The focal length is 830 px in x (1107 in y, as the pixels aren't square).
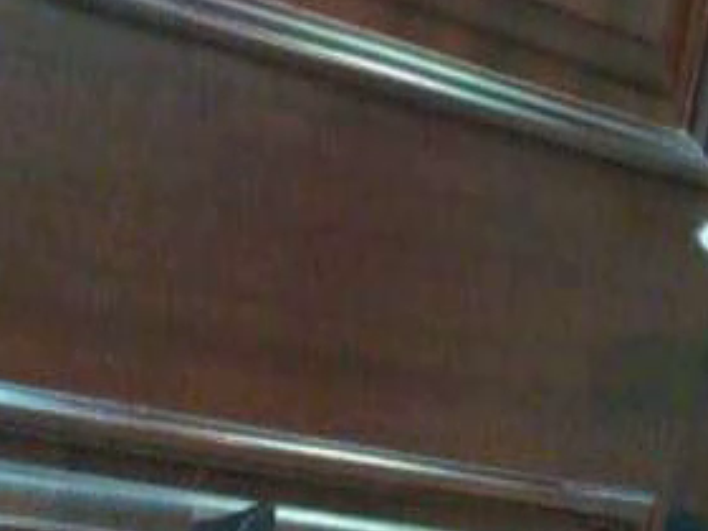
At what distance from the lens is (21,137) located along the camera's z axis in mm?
333

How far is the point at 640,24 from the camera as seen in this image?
36.7 centimetres

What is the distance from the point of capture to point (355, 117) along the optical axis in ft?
1.16

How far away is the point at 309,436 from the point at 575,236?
13.9 cm

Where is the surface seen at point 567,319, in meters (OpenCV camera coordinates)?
(0.101, 0.019, 0.382)

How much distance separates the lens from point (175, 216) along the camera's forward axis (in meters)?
0.35

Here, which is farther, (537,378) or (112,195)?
(537,378)

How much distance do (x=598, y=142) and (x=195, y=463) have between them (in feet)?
0.68

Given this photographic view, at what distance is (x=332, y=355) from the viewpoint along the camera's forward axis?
0.37 meters

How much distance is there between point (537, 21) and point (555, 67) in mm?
18

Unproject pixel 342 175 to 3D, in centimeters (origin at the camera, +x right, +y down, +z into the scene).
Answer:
(-0.4, -2.9, 35.5)

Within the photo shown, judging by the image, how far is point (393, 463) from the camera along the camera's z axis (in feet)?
1.24

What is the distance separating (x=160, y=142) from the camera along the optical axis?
0.34 meters

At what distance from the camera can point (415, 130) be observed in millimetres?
357

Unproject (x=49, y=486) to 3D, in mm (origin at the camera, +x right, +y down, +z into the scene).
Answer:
(-126, 69, 356)

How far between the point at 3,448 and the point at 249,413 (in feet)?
0.32

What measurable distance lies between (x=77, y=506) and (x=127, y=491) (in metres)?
0.02

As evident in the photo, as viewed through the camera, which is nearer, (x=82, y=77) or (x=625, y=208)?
(x=82, y=77)

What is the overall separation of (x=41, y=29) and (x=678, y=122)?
0.909ft

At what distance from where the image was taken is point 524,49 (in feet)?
1.19
